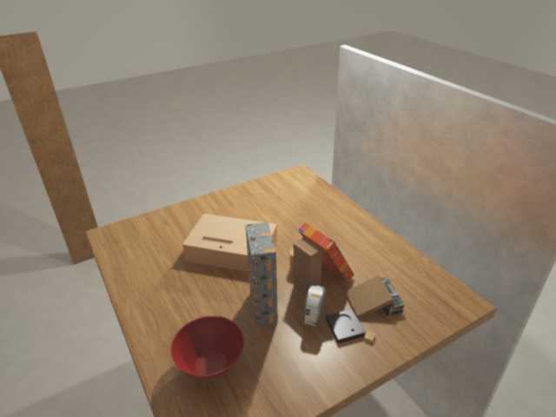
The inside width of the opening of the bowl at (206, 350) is 137 millimetres.
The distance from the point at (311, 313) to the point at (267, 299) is 97 millimetres.
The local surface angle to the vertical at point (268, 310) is 0 degrees.
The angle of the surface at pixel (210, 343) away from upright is 38 degrees.
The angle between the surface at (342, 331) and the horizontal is 0 degrees.
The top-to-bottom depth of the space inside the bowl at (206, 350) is 61 millimetres.
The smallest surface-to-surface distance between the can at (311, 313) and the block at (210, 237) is 153 millimetres.
